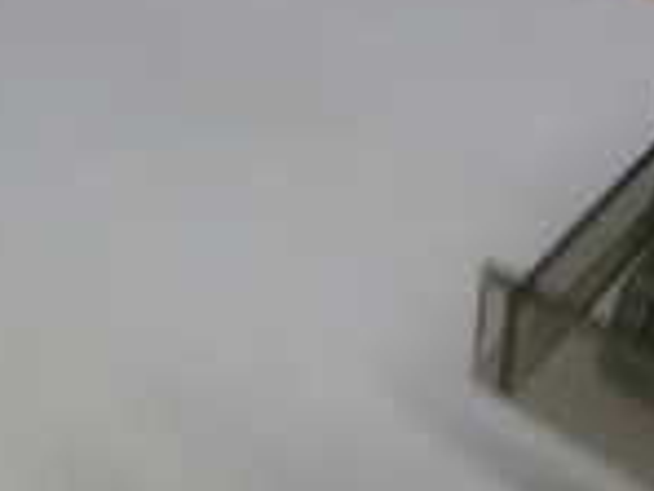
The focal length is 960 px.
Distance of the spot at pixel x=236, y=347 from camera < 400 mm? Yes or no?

Yes

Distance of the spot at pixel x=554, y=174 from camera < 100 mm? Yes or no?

No

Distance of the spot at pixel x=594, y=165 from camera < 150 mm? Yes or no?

No

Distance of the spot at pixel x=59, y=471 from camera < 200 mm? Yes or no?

No

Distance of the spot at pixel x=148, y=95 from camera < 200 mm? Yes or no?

No

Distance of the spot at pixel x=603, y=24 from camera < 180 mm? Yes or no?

No

